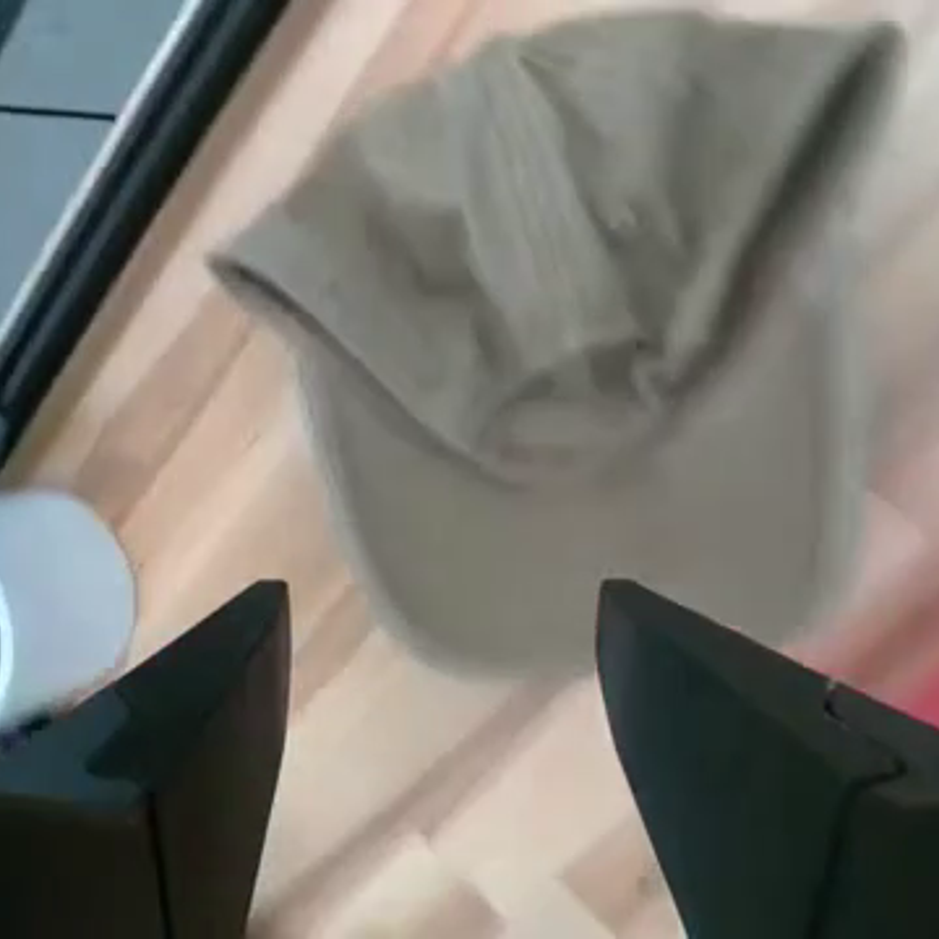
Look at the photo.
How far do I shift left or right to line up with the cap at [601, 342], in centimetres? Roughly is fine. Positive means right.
6

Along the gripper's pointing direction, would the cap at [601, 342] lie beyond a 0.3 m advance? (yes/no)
no

